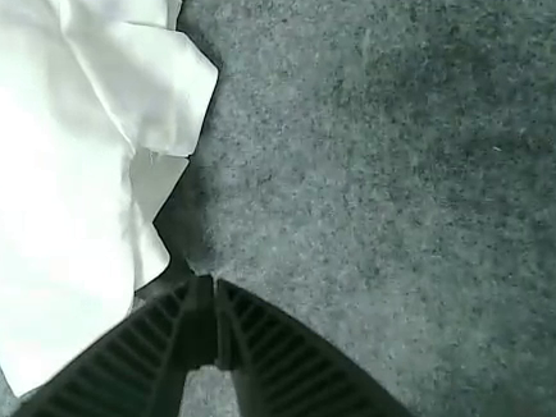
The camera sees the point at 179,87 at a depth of 25.2 centimetres.
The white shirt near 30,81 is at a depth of 20.2 centimetres.
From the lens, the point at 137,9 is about 24.4 centimetres away.
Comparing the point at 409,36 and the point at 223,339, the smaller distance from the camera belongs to the point at 223,339.
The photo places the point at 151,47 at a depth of 24.8 centimetres.
